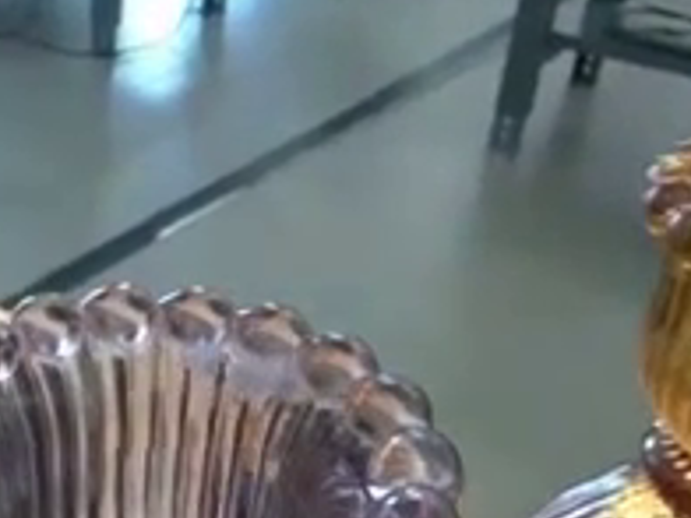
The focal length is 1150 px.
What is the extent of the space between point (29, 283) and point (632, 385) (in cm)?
109.6

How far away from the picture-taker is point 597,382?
84.43 inches

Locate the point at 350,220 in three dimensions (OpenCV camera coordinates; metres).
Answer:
(0.000, -0.082, 2.589)

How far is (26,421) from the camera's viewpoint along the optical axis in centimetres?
8.3

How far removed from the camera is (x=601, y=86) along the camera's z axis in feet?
11.298

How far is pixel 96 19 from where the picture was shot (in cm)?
339.3

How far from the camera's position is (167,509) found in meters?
0.090

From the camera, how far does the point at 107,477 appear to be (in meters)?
0.088

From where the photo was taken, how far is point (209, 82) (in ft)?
10.691

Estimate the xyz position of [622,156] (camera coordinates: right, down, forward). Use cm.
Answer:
(63.4, -23.9, 304.3)

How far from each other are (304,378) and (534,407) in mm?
2006

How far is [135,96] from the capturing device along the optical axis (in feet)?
10.190

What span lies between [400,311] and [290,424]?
2.185 m

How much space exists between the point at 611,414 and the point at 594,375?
11.7cm

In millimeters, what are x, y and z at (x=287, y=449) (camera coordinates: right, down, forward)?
(-4, 14, 83)

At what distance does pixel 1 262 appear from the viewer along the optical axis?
2229 mm
